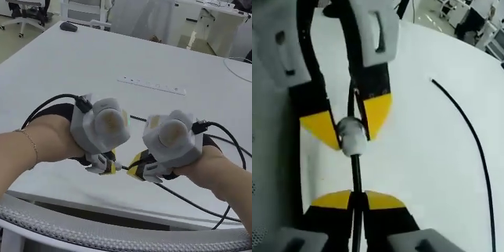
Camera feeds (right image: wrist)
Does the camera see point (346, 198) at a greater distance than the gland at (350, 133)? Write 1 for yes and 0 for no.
0
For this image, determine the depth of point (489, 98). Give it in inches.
17.3 in
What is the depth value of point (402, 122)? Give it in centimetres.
26.8 cm
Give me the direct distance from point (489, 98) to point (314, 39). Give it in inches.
20.7 in
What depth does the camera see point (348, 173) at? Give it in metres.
0.200 m
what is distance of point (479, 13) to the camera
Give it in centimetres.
225.8 cm
